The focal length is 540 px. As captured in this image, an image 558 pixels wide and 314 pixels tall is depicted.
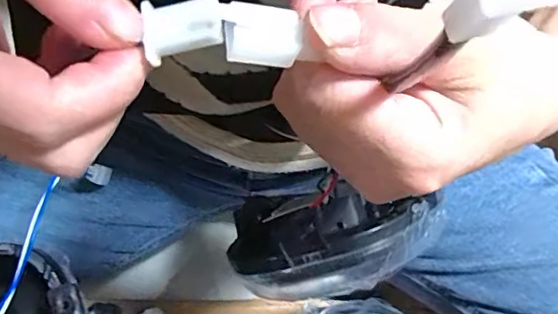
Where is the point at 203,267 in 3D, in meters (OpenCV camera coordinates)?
(-0.070, 0.102, 0.485)

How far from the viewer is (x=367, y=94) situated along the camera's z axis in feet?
0.500

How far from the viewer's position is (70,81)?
13.1cm

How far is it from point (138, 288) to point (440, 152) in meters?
0.371

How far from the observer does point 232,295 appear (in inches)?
18.43

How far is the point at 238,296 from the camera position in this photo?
18.32 inches

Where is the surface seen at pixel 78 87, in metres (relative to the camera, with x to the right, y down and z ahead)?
(-0.050, -0.017, 0.132)

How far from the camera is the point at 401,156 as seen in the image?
0.511 feet

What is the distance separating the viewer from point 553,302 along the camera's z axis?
36.6cm

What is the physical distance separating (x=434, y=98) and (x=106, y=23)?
9.1 cm

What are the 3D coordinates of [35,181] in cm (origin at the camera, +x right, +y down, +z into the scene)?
(-17.5, 1.8, 37.4)

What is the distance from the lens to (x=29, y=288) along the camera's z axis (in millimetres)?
289

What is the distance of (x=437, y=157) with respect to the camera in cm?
15.7

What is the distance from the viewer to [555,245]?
0.379 meters

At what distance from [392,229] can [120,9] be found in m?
0.172

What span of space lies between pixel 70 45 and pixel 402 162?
10.3cm
